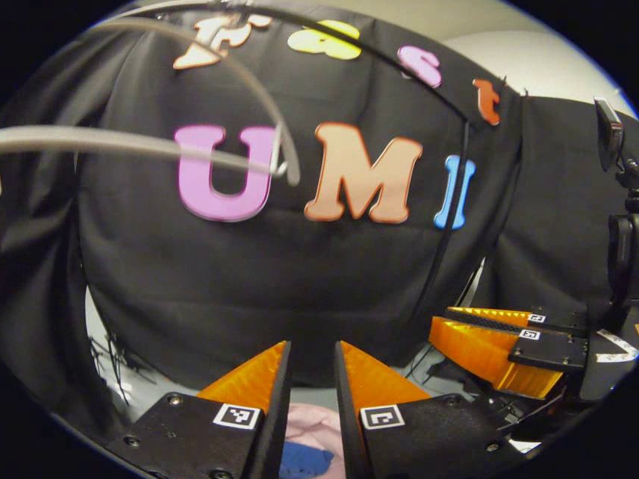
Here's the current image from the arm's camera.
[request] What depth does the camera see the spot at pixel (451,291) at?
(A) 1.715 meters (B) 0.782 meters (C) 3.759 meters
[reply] B
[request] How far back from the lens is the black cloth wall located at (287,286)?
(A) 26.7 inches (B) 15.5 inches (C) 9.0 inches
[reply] A
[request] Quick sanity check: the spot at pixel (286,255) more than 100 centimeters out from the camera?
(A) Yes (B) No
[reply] B
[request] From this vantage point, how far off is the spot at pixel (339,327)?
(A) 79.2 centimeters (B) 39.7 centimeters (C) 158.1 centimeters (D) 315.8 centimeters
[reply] A
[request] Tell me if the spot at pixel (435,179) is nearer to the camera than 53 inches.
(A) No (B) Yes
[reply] B
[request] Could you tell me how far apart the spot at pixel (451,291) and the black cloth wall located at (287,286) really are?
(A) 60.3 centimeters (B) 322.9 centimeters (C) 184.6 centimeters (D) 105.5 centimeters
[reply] A
